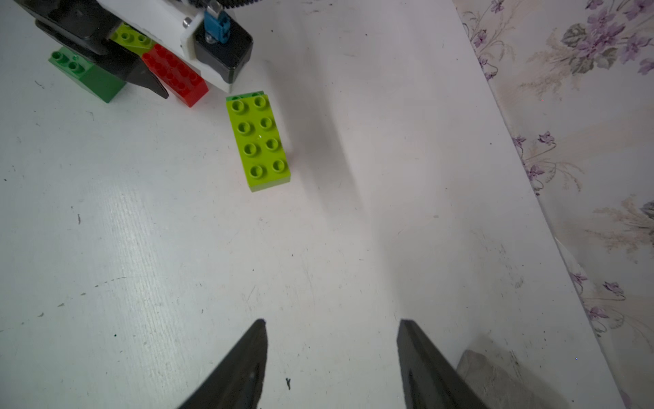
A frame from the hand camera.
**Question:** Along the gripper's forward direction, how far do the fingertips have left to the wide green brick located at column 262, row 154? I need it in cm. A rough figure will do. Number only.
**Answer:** 11

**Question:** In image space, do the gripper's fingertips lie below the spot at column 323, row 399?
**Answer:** no

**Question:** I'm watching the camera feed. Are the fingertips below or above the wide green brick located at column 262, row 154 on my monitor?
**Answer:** below

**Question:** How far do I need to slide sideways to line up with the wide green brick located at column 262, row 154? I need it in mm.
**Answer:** left by 52

